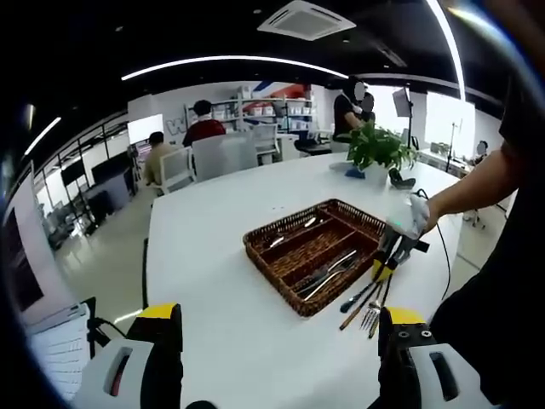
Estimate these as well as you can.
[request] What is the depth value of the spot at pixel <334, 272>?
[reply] Its depth is about 39 centimeters.
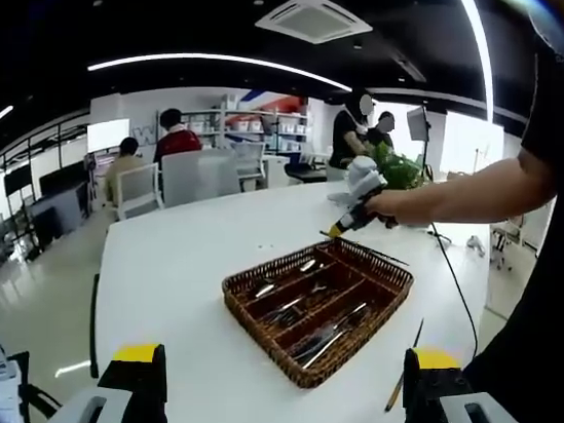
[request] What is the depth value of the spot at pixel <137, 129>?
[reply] Its depth is about 355 centimeters.
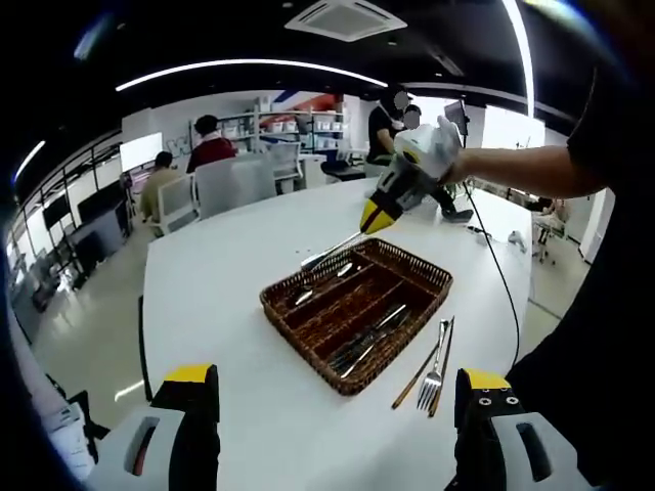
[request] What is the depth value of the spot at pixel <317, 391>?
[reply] Its depth is about 29 centimeters.
